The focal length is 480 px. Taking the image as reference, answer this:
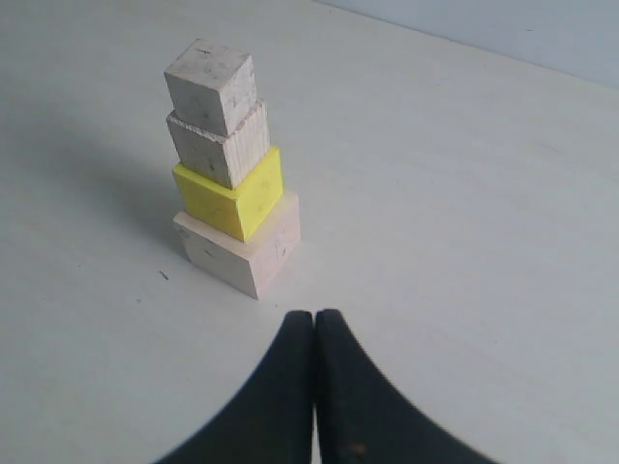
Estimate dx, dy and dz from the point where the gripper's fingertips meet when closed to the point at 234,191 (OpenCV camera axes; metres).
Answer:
(-0.056, -0.050, 0.231)

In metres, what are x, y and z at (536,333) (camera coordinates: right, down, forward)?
(0.203, 0.107, 0.427)

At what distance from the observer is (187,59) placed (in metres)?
0.300

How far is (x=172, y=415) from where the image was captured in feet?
1.308

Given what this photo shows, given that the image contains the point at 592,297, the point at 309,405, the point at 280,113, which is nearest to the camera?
the point at 309,405

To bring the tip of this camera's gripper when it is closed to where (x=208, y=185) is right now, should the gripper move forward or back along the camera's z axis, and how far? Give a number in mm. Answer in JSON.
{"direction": "forward", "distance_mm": 235}

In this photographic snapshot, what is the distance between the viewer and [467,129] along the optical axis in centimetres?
57.2

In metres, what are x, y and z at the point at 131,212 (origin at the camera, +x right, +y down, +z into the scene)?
(-0.193, -0.002, 0.521)

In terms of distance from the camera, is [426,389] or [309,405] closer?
[309,405]

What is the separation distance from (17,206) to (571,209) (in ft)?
1.954

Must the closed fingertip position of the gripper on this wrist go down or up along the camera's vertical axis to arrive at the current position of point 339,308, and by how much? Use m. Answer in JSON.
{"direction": "down", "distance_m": 0.056}

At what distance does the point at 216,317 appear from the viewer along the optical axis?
1.465 feet

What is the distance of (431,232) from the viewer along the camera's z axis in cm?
49.1

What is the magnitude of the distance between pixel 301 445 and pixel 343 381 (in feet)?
0.061

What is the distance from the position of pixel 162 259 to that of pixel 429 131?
1.113 feet

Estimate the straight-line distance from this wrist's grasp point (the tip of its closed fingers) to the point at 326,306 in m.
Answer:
0.333

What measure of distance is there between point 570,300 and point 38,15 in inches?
32.21

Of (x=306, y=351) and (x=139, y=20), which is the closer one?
(x=306, y=351)

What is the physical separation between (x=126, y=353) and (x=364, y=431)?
41.4 cm

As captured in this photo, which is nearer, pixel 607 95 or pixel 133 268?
pixel 133 268

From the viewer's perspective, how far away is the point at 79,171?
1.830ft

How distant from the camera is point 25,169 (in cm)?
56.2

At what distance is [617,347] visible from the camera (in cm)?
41.8

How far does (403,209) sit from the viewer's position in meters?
0.509

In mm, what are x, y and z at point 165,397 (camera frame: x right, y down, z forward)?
(-120, 156, 407)

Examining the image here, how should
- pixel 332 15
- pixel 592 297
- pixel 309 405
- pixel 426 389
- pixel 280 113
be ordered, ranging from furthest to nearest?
pixel 332 15 > pixel 280 113 > pixel 592 297 > pixel 426 389 > pixel 309 405
